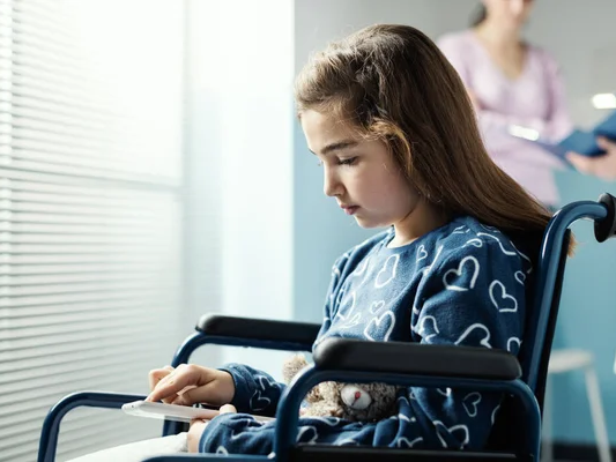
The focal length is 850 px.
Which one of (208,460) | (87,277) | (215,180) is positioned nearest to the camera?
(208,460)

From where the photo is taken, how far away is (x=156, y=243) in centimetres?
252

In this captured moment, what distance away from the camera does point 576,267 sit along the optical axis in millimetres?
2950

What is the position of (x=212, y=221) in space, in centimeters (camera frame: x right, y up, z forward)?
(-32, 3, 283)

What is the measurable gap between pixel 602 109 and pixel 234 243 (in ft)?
4.42

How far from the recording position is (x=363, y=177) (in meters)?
1.18

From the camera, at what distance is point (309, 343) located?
1.38m

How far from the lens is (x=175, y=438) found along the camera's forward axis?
1.14 metres

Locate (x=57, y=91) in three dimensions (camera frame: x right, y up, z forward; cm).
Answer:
(-60, 33, 204)

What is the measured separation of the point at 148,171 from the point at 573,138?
1.44 m

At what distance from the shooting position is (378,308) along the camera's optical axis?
3.87 ft

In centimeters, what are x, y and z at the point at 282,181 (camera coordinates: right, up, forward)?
(-9, 17, 293)

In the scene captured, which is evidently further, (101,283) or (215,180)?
(215,180)

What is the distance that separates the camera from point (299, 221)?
9.63ft

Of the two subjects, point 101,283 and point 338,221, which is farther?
point 338,221

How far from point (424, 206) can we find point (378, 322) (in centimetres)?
20

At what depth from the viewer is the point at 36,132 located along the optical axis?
6.48ft

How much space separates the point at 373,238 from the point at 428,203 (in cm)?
20

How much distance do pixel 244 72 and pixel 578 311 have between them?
4.66ft

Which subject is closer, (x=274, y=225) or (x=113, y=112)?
(x=113, y=112)

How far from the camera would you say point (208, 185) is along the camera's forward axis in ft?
9.17

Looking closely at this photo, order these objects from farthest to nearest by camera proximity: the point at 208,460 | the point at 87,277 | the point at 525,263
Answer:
the point at 87,277, the point at 525,263, the point at 208,460

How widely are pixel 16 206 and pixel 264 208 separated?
1.15m
